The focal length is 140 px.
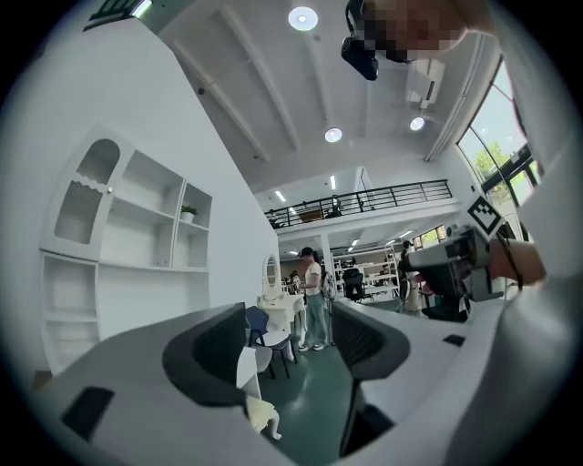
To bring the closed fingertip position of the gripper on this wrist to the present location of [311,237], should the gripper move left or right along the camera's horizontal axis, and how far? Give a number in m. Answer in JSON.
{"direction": "right", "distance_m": 0.772}

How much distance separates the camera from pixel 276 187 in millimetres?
5991

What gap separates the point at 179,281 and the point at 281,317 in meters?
1.34

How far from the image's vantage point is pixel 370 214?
405.0 centimetres

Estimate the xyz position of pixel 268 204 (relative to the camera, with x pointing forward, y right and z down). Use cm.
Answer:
(725.2, -116.4, -162.9)

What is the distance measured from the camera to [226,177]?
166.5cm

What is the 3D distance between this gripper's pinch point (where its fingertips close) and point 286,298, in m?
2.39

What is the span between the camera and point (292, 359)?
58.52 inches

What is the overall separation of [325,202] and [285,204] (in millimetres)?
2611

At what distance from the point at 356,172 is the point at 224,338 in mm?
6636

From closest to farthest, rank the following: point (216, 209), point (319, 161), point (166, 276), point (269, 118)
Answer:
1. point (166, 276)
2. point (216, 209)
3. point (269, 118)
4. point (319, 161)

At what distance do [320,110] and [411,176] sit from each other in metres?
4.32

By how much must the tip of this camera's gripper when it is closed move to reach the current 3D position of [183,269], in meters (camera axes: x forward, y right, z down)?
(0.633, -0.694, 0.176)

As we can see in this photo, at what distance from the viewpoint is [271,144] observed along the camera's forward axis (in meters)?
5.17

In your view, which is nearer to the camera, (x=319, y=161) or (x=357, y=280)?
(x=357, y=280)

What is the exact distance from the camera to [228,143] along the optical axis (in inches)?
184.18

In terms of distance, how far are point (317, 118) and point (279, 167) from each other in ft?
8.22

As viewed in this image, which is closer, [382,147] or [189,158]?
[189,158]

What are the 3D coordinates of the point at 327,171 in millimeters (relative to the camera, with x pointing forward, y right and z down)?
(5123, 1509, -2531)

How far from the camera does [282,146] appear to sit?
5301 millimetres

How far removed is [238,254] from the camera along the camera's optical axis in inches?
65.67

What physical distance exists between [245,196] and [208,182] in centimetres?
76.6

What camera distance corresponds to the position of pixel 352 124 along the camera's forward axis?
4.03 metres

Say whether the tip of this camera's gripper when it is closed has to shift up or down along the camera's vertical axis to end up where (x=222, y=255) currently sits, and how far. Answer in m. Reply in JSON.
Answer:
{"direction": "down", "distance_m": 0.176}

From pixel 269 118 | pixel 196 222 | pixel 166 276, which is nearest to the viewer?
pixel 166 276

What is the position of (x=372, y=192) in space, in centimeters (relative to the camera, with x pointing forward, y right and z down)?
(445.2, 299.5, -153.3)
